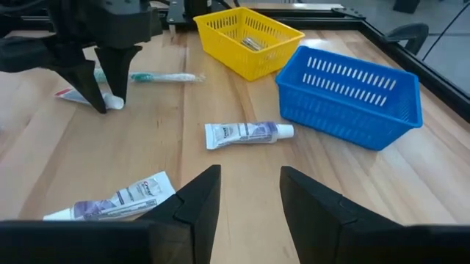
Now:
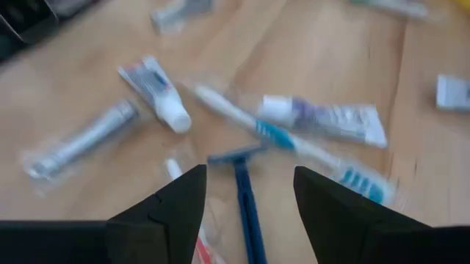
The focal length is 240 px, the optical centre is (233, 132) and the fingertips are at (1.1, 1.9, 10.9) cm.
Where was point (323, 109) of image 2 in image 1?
[106, 201]
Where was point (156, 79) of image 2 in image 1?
out of view
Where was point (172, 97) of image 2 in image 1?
out of view
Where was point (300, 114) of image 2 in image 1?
[83, 215]
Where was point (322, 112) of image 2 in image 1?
[106, 203]
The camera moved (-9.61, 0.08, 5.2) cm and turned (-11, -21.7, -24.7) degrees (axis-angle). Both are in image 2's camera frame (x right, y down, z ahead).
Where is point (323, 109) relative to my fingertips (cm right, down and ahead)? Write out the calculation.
In image 1: (106, 201)
Lens distortion: small
With the camera's turn undone = (106, 201) rotated by (11, 21.7, 24.7) degrees = (201, 116)
Parallax in x = 201 - 323 = -122 px
Pixels from centre = 201 - 233 = -32 px
Depth = (focal length * move right - pixels from centre * move ahead) / parallax = (240 * (-9.61) - (-32) * 5.2) / (-122) = (-2306.4 - (-166.4)) / (-122) = -2140 / (-122) = 17.5 cm
Right of the camera = (x - centre x) * depth / focal length = (323 - 233) * 17.5 / 240 = 6.6 cm
Down from the camera = (y - centre y) * depth / focal length = (109 - 132) * 17.5 / 240 = -1.7 cm
From the fingertips = (right, down, depth) - fingertips = (6.6, -1.7, 17.5) - (1.1, 1.9, 10.9) = (5.5, -3.6, 6.6) cm
Between the fingers? no
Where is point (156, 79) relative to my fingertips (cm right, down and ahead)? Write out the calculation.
In image 1: out of view, so can't triangulate
Depth by eye ~ 18.9 cm
Right of the camera = (x - centre x) * depth / focal length = (156 - 233) * 18.9 / 240 = -6.1 cm
Down from the camera = (y - centre y) * depth / focal length = (79 - 132) * 18.9 / 240 = -4.2 cm
From the fingertips = (right, down, depth) - fingertips = (-6.1, -4.2, 18.9) - (1.1, 1.9, 10.9) = (-7.2, -6.1, 8.0) cm
Between the fingers? no
